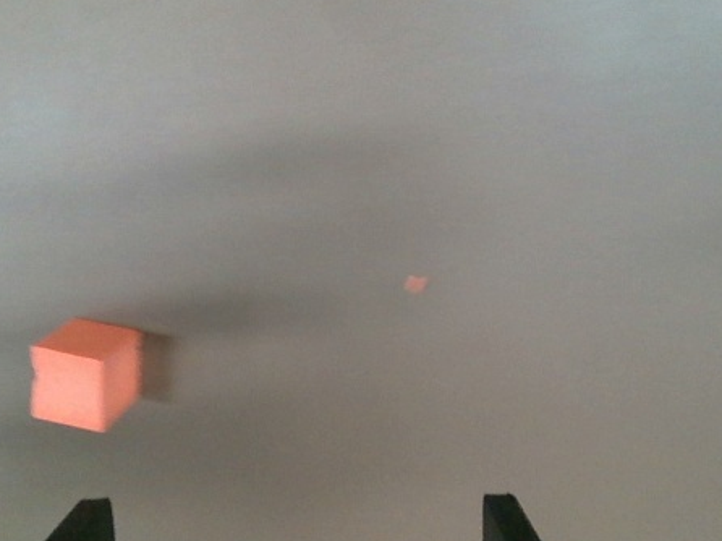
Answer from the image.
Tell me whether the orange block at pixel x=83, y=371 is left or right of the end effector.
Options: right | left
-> left
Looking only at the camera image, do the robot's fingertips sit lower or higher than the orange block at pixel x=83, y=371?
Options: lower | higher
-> lower
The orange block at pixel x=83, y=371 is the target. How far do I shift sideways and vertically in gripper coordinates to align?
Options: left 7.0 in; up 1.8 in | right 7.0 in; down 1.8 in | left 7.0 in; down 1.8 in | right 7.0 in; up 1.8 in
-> left 7.0 in; down 1.8 in
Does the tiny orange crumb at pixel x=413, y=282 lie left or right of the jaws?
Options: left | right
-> right
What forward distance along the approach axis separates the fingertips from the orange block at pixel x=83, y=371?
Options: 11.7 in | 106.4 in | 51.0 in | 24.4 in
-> 11.7 in
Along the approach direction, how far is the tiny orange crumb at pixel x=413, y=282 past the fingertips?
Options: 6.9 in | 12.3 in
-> 12.3 in
